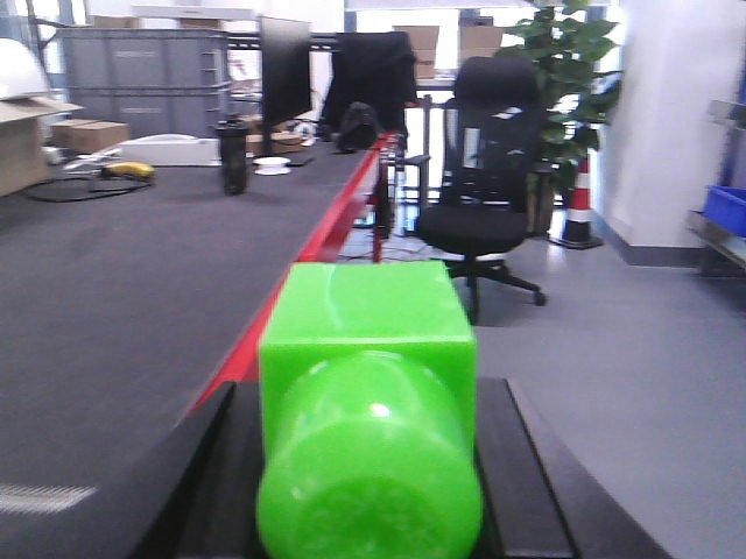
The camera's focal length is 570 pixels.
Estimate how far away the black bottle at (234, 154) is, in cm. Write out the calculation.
Real size ≈ 19.4 cm
Edge pixels: (230, 118), (240, 194)
Size in pixels = √((240 - 230)² + (194 - 118)²) = 77 px
Distance from the camera = focal length · real size / size in pixels = 570 · 19.4 / 77 = 143.6 cm
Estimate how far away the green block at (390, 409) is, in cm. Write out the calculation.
Real size ≈ 3.4 cm
Edge pixels: (261, 409), (474, 409)
Size in pixels = 474 - 261 = 213 px
Distance from the camera = focal length · real size / size in pixels = 570 · 3.4 / 213 = 9.1 cm
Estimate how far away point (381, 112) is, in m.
2.518
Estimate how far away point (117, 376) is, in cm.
65.9
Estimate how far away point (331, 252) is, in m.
1.202
